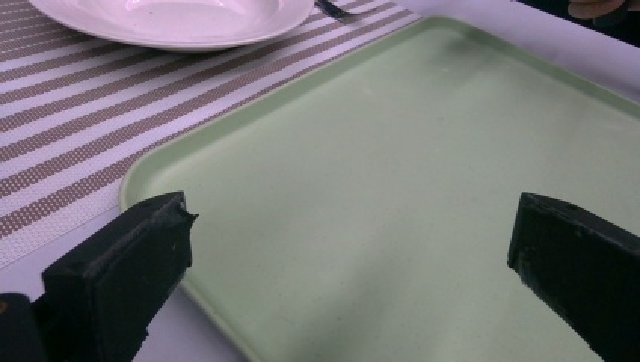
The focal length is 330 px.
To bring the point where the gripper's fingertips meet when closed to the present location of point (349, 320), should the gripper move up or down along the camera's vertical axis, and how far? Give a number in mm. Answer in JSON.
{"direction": "down", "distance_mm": 54}

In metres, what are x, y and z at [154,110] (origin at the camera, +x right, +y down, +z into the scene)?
(-0.106, -0.045, 0.210)

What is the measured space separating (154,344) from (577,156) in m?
0.305

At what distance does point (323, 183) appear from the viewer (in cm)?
19.3

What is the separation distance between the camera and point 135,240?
0.065 meters

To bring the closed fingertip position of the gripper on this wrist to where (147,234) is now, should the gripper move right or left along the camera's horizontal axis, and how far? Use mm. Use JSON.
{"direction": "left", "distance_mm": 46}

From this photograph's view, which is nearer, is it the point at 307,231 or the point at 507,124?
the point at 307,231

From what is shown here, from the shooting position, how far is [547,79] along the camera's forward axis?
12.79 inches

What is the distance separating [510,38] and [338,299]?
0.389m

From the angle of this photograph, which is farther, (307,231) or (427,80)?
(427,80)

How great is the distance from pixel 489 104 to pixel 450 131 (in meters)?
0.065

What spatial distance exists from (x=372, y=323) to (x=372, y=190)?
77 millimetres

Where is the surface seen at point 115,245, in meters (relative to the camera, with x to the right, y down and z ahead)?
(-0.038, 0.012, 0.061)

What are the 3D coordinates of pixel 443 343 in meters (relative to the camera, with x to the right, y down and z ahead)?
(0.055, 0.072, 0.145)

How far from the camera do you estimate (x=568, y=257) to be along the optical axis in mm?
70

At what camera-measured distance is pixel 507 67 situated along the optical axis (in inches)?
12.98

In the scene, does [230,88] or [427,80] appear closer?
[230,88]

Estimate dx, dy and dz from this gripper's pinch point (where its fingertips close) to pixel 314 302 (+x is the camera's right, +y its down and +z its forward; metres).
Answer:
(-0.012, 0.047, 0.034)

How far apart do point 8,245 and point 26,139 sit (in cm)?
6.8

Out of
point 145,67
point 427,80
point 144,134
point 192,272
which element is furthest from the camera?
point 427,80

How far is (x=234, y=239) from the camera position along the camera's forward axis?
0.160m

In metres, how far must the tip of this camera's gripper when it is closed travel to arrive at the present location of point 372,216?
0.074

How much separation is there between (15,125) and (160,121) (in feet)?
0.247

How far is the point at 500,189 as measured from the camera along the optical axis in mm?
215

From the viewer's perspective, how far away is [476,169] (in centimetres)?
22.3

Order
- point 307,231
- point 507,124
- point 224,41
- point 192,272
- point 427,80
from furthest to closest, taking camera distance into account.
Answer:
point 427,80 > point 507,124 > point 224,41 > point 307,231 > point 192,272

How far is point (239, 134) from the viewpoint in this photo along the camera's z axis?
20.5 centimetres
